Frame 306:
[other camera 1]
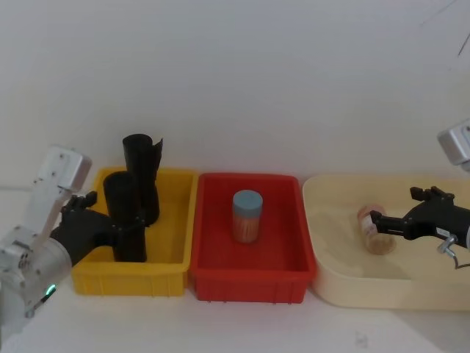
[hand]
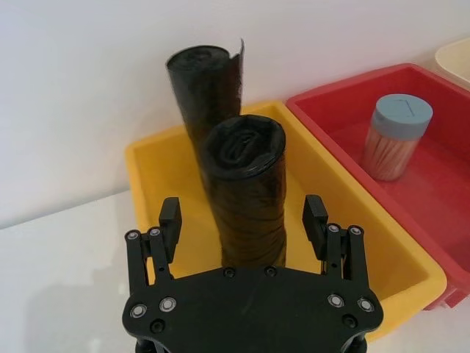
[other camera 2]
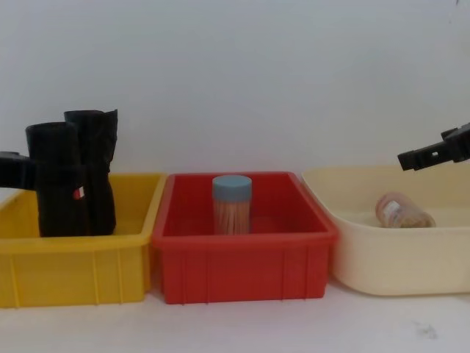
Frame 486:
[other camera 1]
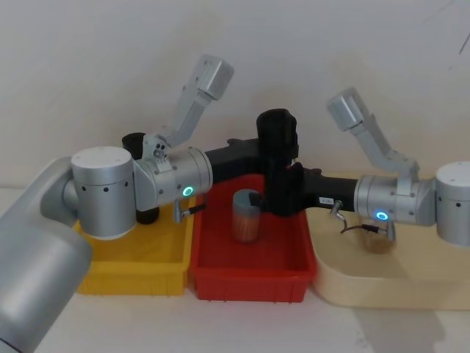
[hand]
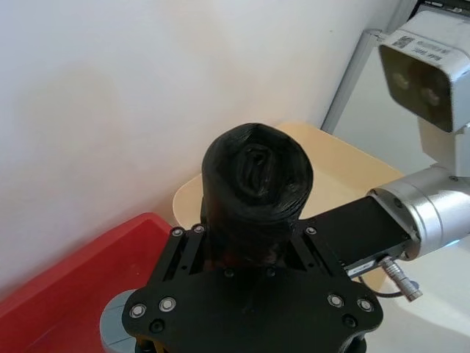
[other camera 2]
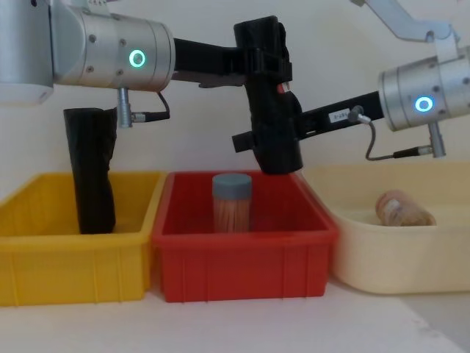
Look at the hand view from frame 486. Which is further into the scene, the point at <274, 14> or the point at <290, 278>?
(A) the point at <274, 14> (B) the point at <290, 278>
(A)
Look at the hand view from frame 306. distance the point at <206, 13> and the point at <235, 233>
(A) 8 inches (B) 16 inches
(A)
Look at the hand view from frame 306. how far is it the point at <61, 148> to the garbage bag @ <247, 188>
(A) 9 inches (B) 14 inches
(A)
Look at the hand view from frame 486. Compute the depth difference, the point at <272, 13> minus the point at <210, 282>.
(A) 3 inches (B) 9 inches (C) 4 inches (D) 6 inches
(B)
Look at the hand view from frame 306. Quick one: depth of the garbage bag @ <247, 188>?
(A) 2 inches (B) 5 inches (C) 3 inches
(B)
